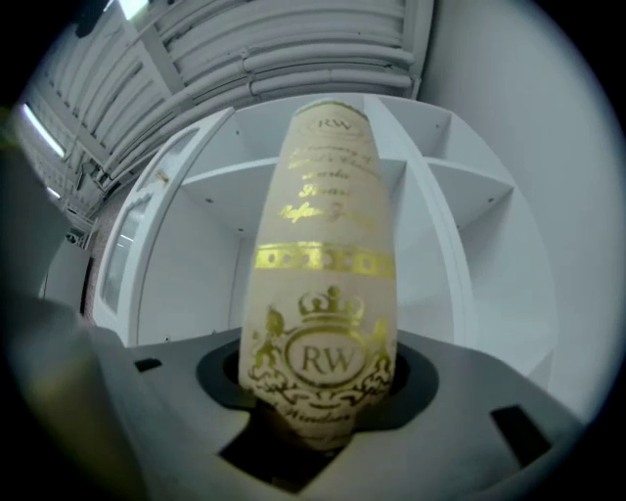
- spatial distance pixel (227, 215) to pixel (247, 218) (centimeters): 5
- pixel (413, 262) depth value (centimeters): 18
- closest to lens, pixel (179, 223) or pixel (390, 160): pixel (390, 160)
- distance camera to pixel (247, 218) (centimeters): 32
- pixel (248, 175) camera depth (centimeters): 21
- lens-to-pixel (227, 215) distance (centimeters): 31
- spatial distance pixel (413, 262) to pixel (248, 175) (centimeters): 27
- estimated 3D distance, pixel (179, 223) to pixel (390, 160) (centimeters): 37
